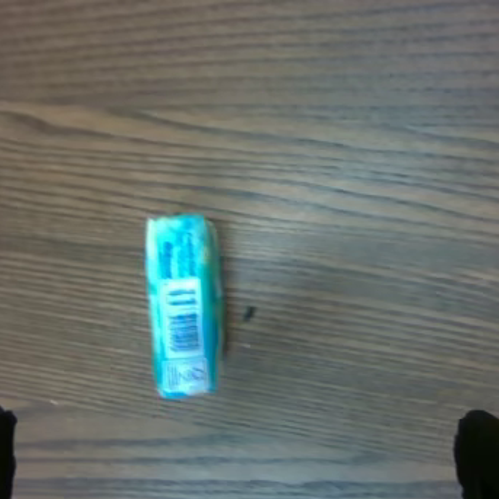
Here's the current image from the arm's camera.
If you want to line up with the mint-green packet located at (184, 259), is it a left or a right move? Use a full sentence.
In this image, the mint-green packet located at (184, 259) sits on the gripper's left.
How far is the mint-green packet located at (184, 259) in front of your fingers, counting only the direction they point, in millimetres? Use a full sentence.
The fingertips would come level with the mint-green packet located at (184, 259) after a forward move of 103mm.
